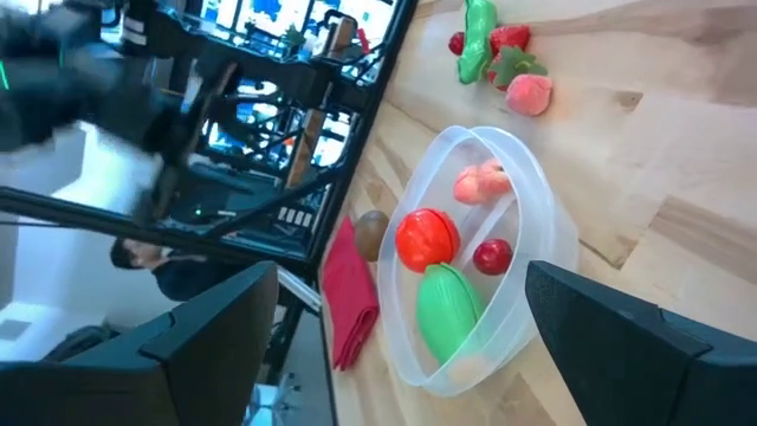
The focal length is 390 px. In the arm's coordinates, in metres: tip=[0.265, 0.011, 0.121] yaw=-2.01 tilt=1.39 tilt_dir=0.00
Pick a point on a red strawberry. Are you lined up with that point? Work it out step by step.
Red strawberry: pixel (505, 36)
Spot straight below the gripper: (729, 352)
Offset right in the image ≈ -0.004 m
Offset up in the image ≈ 0.263 m
Image right, in the arm's axes = (cos(yaw), sin(yaw)) = (cos(-2.01), sin(-2.01)) = (-0.425, -0.905)
Image up, in the arm's axes = (-sin(yaw), cos(yaw)) = (0.905, -0.425)
Move = offset right · image right + offset up · image up = -0.004 · (-0.425, -0.905) + 0.263 · (0.905, -0.425) = (0.240, -0.108) m
New position = tip + move = (0.265, 0.011) + (0.240, -0.108) = (0.505, -0.097) m
Distance to move = √(0.240² + (-0.108)²) = 0.263 m
Lined up (within 0.02 m)? 0.263 ≥ 0.02, so no
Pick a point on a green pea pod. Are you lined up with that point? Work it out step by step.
Green pea pod: pixel (474, 59)
Spot straight below the gripper: (729, 352)
Offset right in the image ≈ -0.039 m
Offset up in the image ≈ 0.283 m
Image right, in the arm's axes = (cos(yaw), sin(yaw)) = (cos(-2.01), sin(-2.01)) = (-0.425, -0.905)
Image up, in the arm's axes = (-sin(yaw), cos(yaw)) = (0.905, -0.425)
Move = offset right · image right + offset up · image up = -0.039 · (-0.425, -0.905) + 0.283 · (0.905, -0.425) = (0.273, -0.085) m
New position = tip + move = (0.265, 0.011) + (0.273, -0.085) = (0.538, -0.074) m
Distance to move = √(0.273² + (-0.085)²) = 0.286 m
Lined up (within 0.02 m)? 0.286 ≥ 0.02, so no
